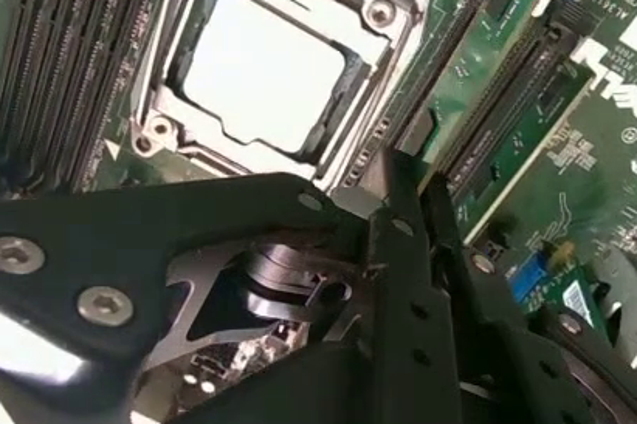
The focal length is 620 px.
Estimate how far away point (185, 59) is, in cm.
19.8
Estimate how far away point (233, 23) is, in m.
0.187
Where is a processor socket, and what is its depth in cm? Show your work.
Pixel: (282, 50)
Edges: (164, 0), (408, 66)
Apparent size = √((408 − 164)² + (66 − 0)²) = 253 px
True size ≈ 7.9 cm
Depth = focal length × true size / apparent size = 620 × 7.9 / 253 = 19.4 cm
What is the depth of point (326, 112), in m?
0.200
